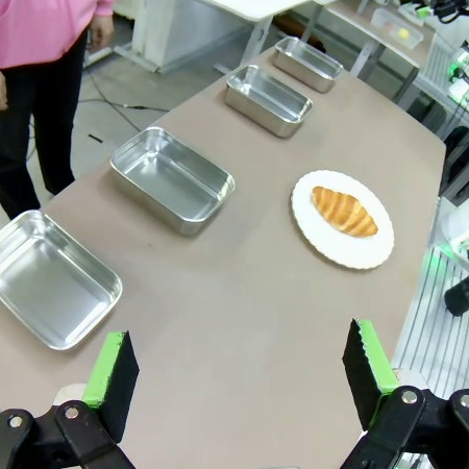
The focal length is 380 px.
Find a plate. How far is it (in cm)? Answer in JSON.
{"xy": [351, 251], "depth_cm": 65.7}
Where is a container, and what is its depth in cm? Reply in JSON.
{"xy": [177, 183], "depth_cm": 64.1}
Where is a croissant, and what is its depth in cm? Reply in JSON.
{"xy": [342, 210], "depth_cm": 68.2}
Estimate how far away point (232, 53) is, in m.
2.536
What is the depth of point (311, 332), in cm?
56.0
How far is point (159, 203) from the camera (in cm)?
55.3
